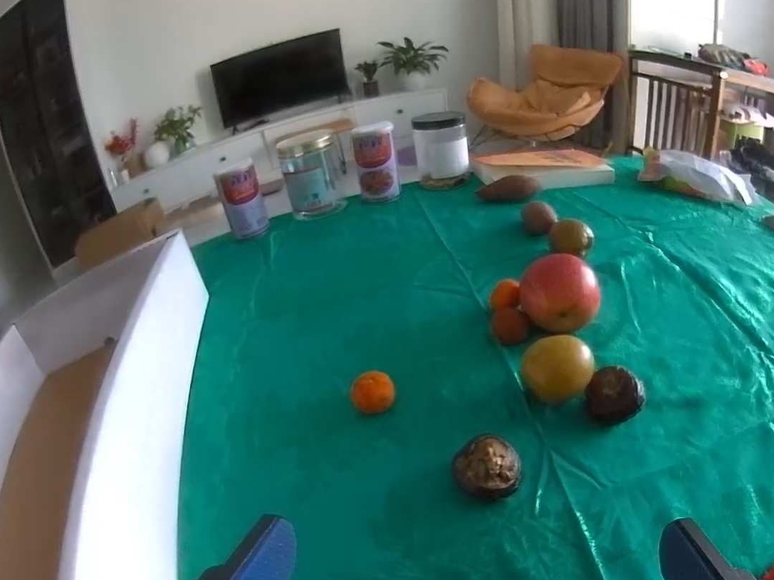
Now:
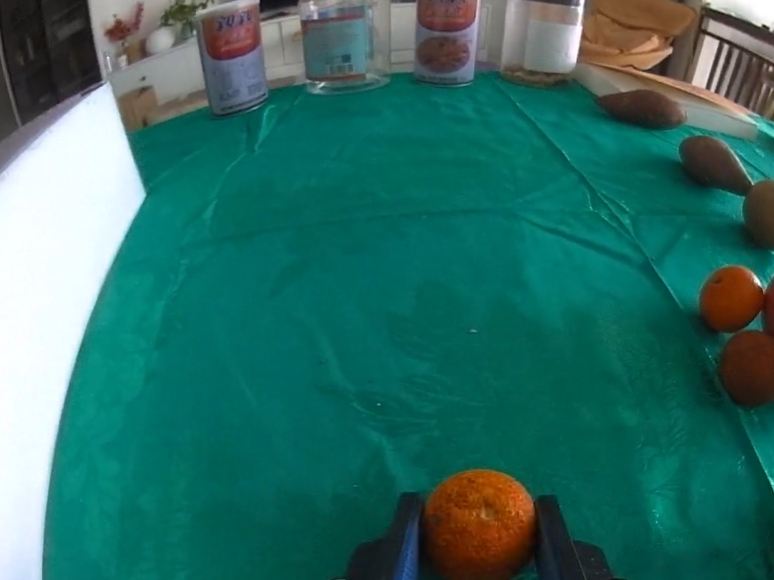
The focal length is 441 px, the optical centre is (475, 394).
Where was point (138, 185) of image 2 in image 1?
[204, 290]
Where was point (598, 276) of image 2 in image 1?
[442, 305]
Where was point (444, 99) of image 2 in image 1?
[379, 215]
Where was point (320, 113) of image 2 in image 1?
[305, 236]
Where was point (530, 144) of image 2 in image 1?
[425, 238]
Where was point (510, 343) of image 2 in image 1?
[393, 340]
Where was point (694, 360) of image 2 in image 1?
[484, 332]
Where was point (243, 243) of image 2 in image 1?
[274, 317]
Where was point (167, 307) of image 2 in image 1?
[241, 348]
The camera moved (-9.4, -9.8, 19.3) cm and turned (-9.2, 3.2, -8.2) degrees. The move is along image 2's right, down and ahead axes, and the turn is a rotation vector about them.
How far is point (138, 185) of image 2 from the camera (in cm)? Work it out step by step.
Match in image 1: (204, 290)
Lens distortion: too large to triangulate
Estimated depth ≈ 20.9 cm
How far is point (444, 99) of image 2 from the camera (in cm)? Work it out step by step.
Match in image 1: (379, 215)
Lens distortion: too large to triangulate
Estimated depth ≈ 32.5 cm
